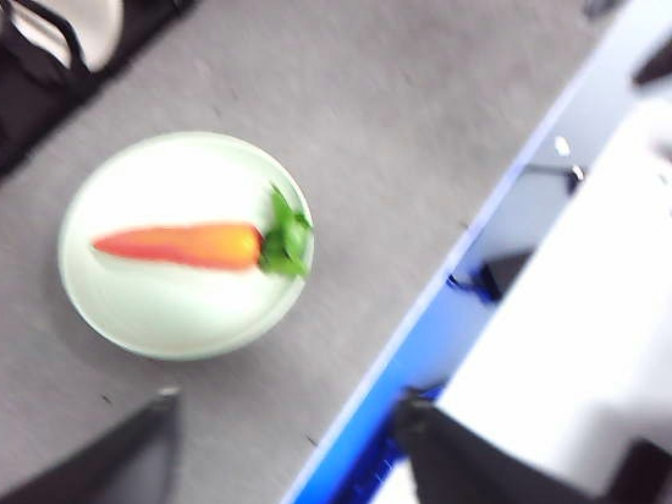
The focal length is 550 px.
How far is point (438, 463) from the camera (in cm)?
10.3
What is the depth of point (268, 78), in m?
0.531
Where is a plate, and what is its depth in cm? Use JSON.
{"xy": [163, 311], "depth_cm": 44.8}
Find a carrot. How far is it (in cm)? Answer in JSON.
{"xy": [211, 245], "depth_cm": 43.8}
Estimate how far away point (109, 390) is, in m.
0.427
